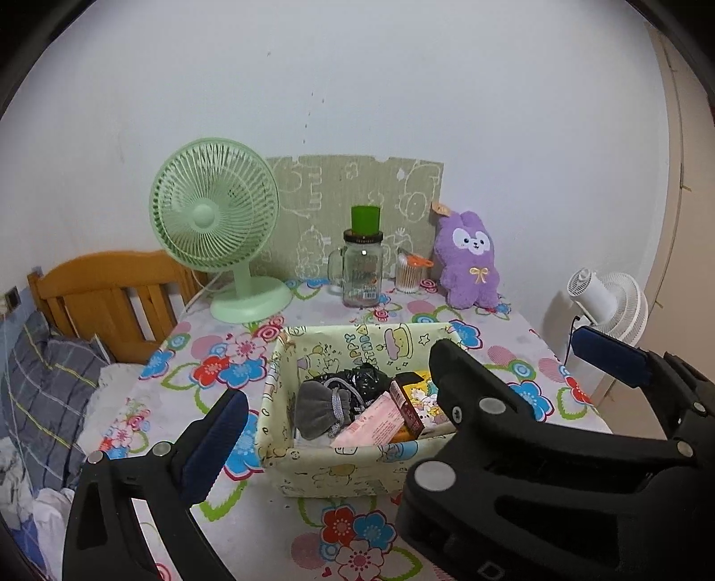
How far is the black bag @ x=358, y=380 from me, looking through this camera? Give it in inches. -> 11 in
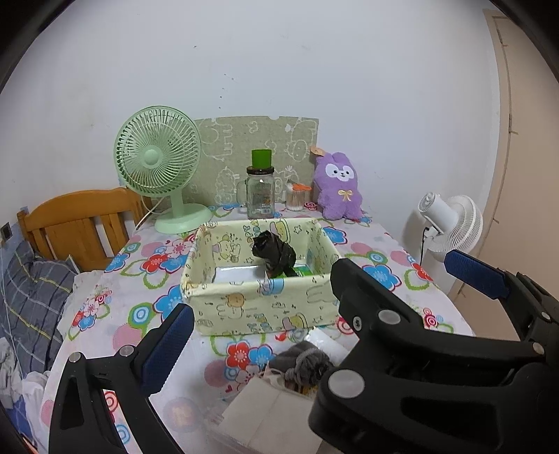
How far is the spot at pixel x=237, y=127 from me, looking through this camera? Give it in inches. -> 22 in
